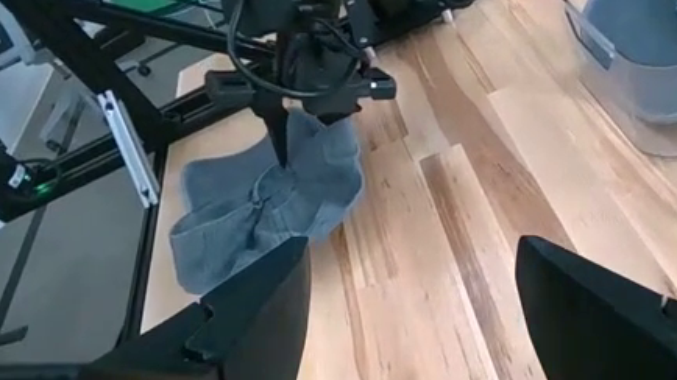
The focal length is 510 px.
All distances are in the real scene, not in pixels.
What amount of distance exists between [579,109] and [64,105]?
3184 mm

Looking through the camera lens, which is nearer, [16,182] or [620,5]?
[620,5]

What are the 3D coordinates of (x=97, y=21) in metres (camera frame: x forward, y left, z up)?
(0.579, 0.271, 0.191)

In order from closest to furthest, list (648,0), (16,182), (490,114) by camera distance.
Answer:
(648,0) < (490,114) < (16,182)

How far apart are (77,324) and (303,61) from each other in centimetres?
39.5

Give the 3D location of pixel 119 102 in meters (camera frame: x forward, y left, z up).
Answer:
(0.652, 0.275, 0.112)

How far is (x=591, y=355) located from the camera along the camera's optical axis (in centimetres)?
7.5

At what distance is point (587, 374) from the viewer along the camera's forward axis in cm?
7.7

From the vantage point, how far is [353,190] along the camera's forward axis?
46.7 cm

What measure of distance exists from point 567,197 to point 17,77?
331.0 centimetres

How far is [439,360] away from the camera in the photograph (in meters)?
0.365

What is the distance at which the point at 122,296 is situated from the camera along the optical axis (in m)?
0.576

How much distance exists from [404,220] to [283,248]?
0.363 m

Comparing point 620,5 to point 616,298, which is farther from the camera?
point 620,5

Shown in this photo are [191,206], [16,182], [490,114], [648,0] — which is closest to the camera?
[648,0]

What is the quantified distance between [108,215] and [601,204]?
1.933ft

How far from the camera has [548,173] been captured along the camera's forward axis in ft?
1.370

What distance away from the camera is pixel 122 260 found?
2.013 ft

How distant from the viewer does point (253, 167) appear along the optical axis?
57.3 centimetres

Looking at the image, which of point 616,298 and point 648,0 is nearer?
point 616,298

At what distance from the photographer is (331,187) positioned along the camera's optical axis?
0.492m

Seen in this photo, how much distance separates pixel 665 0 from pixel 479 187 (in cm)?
22.4

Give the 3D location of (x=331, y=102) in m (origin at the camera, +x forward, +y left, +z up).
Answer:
(0.430, 0.005, 0.075)
